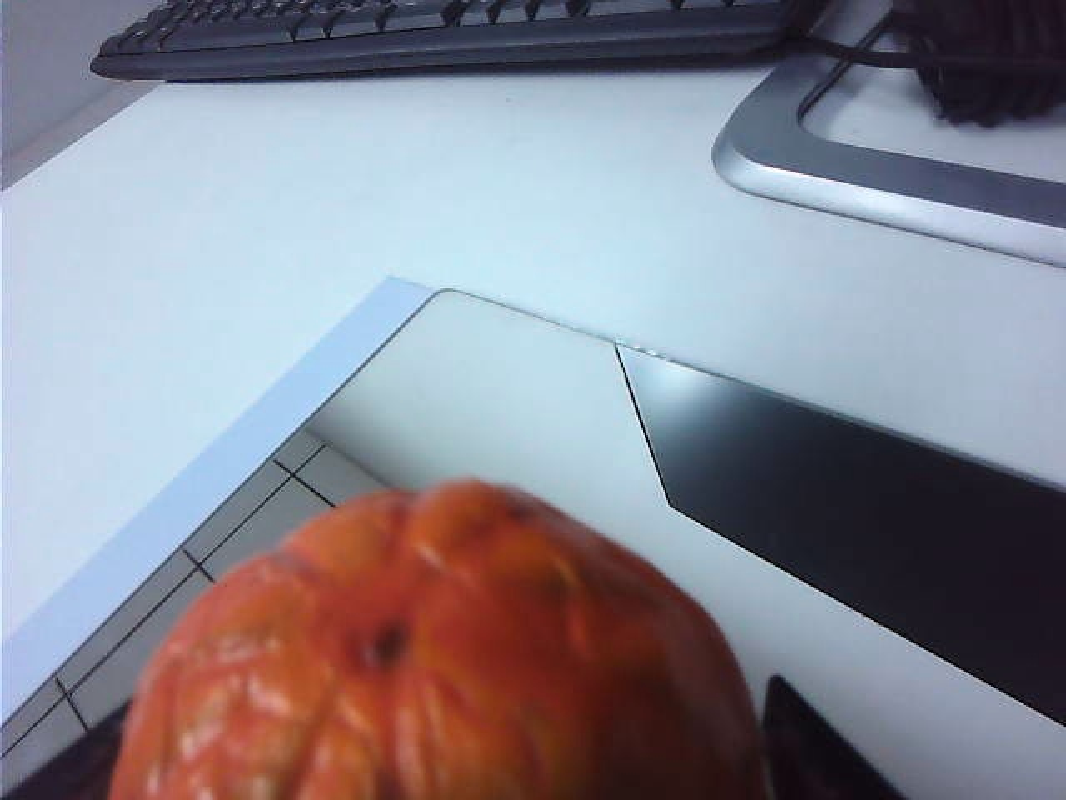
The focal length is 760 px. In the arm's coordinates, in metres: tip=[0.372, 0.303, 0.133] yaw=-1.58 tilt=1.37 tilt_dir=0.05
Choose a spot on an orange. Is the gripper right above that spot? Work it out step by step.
Orange: pixel (433, 667)
Spot straight below the gripper: (471, 692)
Offset right in the image: about 0.008 m (as if seen from straight overhead; perspective puts the point's pixel left of the landing spot)
Offset up in the image: about -0.012 m (as if seen from straight overhead; perspective puts the point's pixel above the landing spot)
Image right, in the arm's axes = (cos(yaw), sin(yaw)) = (cos(-1.58), sin(-1.58)) = (-0.009, -1.000)
Image up, in the arm's axes = (-sin(yaw), cos(yaw)) = (1.000, -0.009)
Move = offset right * image right + offset up * image up = 0.008 * (-0.009, -1.000) + (-0.012) * (1.000, -0.009) = (-0.012, -0.008) m
Target = tip + move = (0.372, 0.303) + (-0.012, -0.008) = (0.360, 0.295) m
Distance to move = sqrt((-0.012)^2 + (-0.008)^2) = 0.014 m
Lined up (within 0.02 m)? 0.014 < 0.02, so yes
